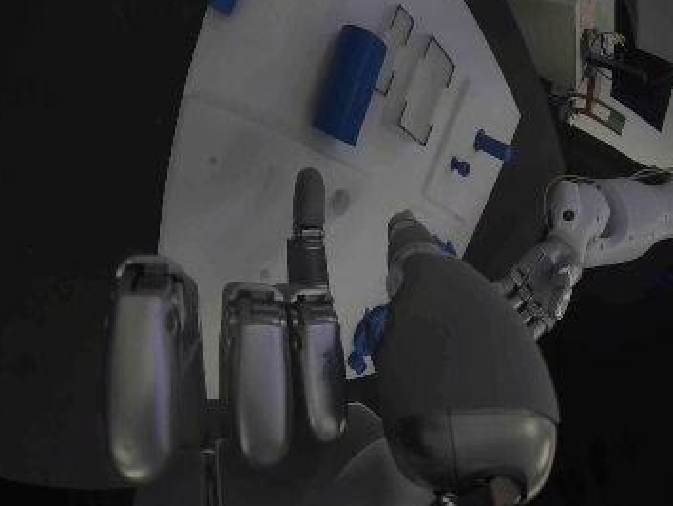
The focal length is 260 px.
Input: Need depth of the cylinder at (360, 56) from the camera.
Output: It's 13.8 cm away.
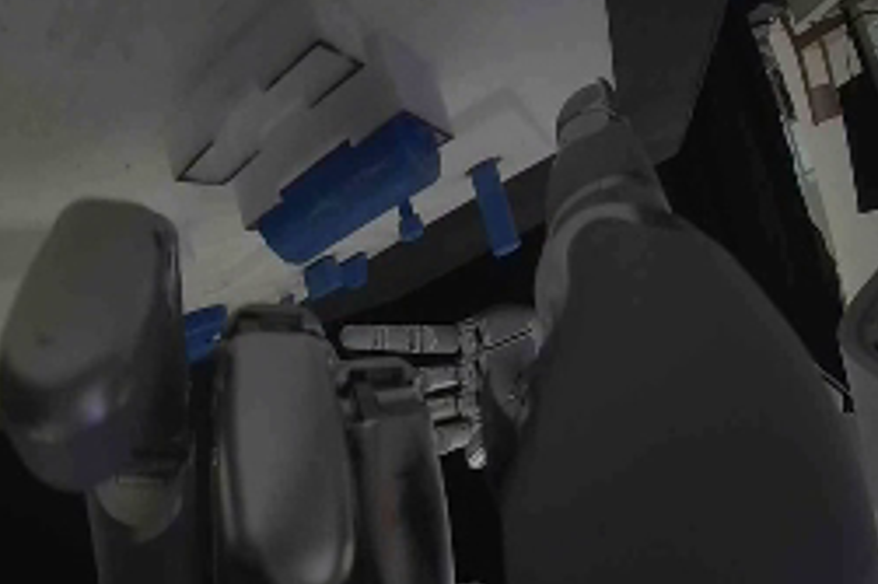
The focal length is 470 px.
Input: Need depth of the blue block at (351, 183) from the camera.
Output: It's 13.1 cm away.
